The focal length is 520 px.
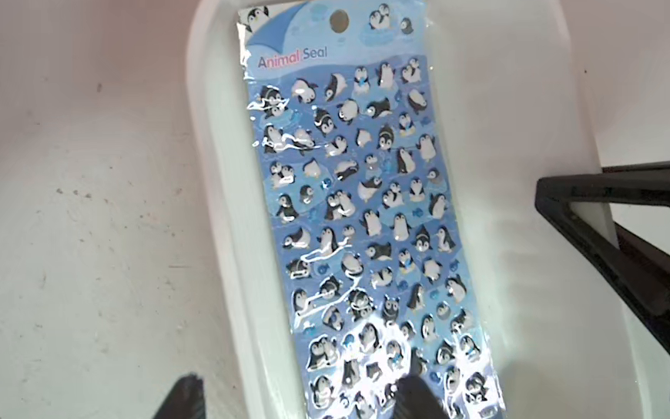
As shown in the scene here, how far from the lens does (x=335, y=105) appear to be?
0.245 meters

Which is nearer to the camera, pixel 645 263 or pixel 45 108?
pixel 45 108

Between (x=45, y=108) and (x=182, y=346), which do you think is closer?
(x=45, y=108)

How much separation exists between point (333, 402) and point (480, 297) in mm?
92

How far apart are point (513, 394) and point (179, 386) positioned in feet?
0.775

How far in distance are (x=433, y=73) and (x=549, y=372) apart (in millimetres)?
150

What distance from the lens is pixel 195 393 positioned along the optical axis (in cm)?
9.5

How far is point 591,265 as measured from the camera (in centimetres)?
25.2

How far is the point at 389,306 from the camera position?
263mm

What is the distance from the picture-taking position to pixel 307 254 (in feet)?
0.806

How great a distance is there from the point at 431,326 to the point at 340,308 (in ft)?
0.164

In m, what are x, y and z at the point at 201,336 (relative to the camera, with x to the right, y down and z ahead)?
(-0.059, 0.050, 0.231)

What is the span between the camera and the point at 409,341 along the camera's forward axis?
0.268 m

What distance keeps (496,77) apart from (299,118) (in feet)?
0.325

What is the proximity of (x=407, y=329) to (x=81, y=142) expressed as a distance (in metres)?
0.171

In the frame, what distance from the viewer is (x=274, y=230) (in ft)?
0.785

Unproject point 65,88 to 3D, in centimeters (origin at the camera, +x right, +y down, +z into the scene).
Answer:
(-11.3, -4.7, 20.3)

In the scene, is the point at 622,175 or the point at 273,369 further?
the point at 273,369

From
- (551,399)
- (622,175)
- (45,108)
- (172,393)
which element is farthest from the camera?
(551,399)

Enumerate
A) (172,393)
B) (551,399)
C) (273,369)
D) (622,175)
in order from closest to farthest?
(172,393) → (622,175) → (273,369) → (551,399)

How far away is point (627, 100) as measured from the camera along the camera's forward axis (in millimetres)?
317

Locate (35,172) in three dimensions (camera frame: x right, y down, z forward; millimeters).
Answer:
(-122, -14, 201)

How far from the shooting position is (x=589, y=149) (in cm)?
23.7
